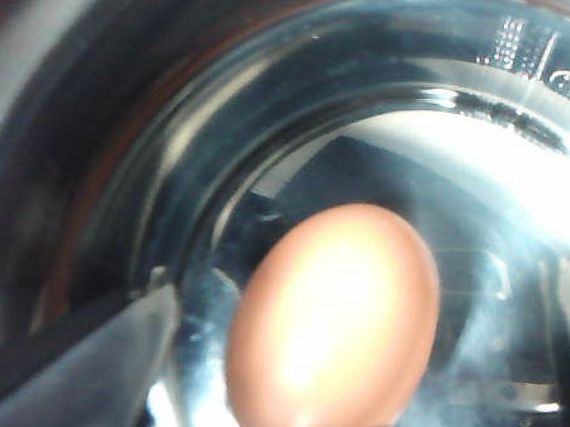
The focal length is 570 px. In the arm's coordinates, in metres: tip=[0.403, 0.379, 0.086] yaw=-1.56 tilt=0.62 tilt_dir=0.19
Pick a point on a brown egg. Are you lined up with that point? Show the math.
Brown egg: pixel (333, 335)
Where the gripper would land if lowered straight down: (371, 284)
Error right in the picture ~ -0.004 m
Error up in the picture ~ -0.011 m
Picture right, in the arm's axes = (cos(yaw), sin(yaw)) = (cos(-1.56), sin(-1.56)) = (0.011, -1.000)
Picture up, in the arm's axes = (-sin(yaw), cos(yaw)) = (1.000, 0.011)
Move = error right * picture right + error up * picture up = -0.004 * (0.011, -1.000) + (-0.011) * (1.000, 0.011) = (-0.011, 0.004) m
New position = tip + move = (0.403, 0.379) + (-0.011, 0.004) = (0.392, 0.383) m
Distance to move = sqrt((-0.011)**2 + 0.004**2) = 0.012 m
Lined up (within 0.02 m)? 0.012 < 0.02, so yes
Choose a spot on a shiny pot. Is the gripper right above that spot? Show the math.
Shiny pot: pixel (337, 37)
Where the gripper would land if lowered straight down: (371, 284)
Error right in the picture ~ -0.008 m
Error up in the picture ~ 0.060 m
Picture right, in the arm's axes = (cos(yaw), sin(yaw)) = (cos(-1.56), sin(-1.56)) = (0.011, -1.000)
Picture up, in the arm's axes = (-sin(yaw), cos(yaw)) = (1.000, 0.011)
Move = error right * picture right + error up * picture up = -0.008 * (0.011, -1.000) + 0.060 * (1.000, 0.011) = (0.060, 0.009) m
New position = tip + move = (0.403, 0.379) + (0.060, 0.009) = (0.463, 0.388) m
Distance to move = sqrt(0.060**2 + 0.009**2) = 0.061 m
Lined up (within 0.02 m)? 0.061 >= 0.02, so no
